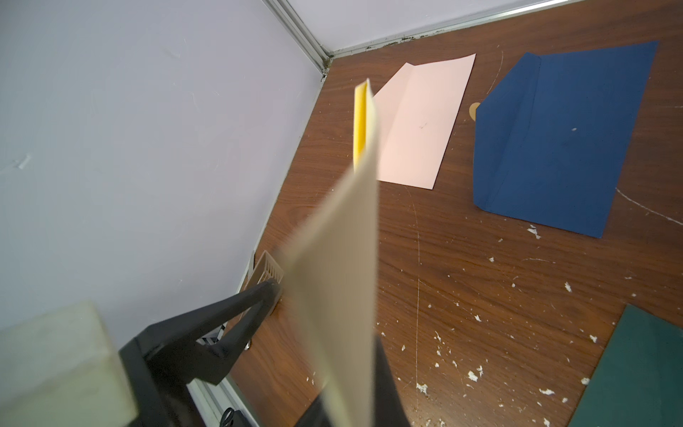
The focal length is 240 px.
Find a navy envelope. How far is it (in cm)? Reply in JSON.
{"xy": [556, 117], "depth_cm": 31.2}
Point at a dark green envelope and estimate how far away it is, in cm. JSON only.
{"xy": [627, 401], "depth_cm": 20.5}
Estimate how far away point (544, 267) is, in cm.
27.3
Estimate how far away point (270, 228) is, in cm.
57.3
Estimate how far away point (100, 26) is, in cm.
36.0
